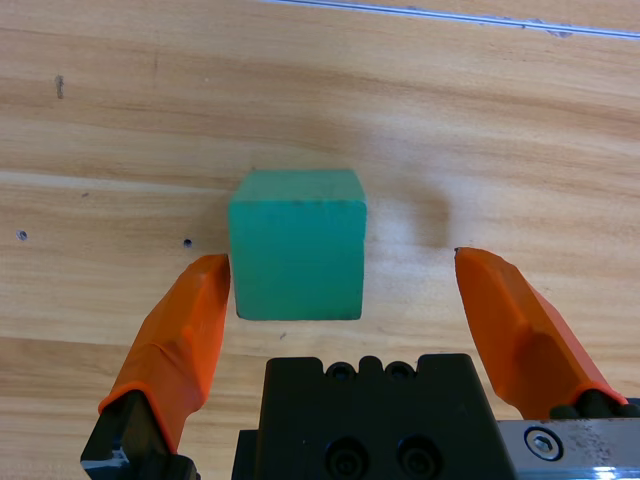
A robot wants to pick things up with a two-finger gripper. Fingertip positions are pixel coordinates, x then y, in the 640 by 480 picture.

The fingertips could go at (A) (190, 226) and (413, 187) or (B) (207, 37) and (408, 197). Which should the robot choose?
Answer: A

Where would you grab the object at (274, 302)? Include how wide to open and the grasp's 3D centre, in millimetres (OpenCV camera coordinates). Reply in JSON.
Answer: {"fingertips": [[218, 228], [384, 229]], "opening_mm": 62, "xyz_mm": [-7, -5, 146]}

